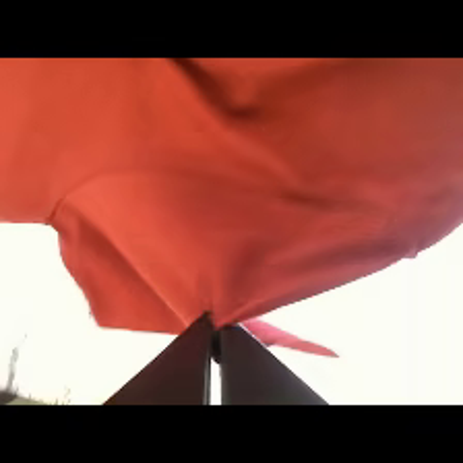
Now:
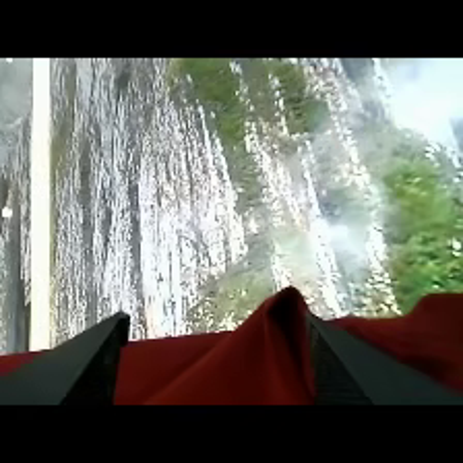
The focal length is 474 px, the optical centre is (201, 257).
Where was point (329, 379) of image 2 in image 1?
on the gripper
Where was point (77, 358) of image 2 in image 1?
on the gripper
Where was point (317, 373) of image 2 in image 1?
on the gripper
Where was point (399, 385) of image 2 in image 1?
on the gripper
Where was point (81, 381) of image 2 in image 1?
on the gripper
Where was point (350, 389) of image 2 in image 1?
on the gripper
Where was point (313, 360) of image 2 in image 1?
on the gripper
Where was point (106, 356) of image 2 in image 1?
on the gripper
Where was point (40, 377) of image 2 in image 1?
on the gripper
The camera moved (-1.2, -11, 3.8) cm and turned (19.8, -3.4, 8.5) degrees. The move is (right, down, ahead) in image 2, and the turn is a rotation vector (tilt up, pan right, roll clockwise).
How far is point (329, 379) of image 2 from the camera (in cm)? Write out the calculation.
Match in image 1: it moves with the camera, so can't triangulate
Estimated depth ≈ 14.0 cm
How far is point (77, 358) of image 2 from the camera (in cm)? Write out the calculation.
Match in image 1: it moves with the camera, so can't triangulate
Estimated depth ≈ 12.2 cm
